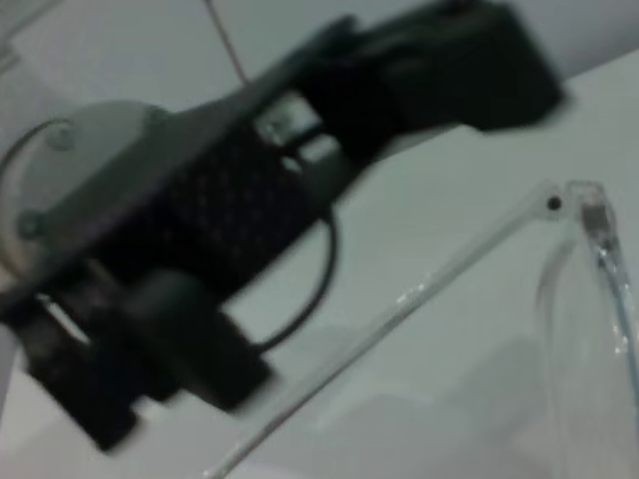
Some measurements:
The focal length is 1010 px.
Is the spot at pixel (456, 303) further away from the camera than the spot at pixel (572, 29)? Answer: nope
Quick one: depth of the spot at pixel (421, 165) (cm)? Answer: 73.4cm
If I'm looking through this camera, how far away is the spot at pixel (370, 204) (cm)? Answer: 71.3cm
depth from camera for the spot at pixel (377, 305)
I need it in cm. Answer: 61.0cm
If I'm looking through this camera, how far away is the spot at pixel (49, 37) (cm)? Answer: 66.4cm
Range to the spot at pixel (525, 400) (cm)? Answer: 50.0cm
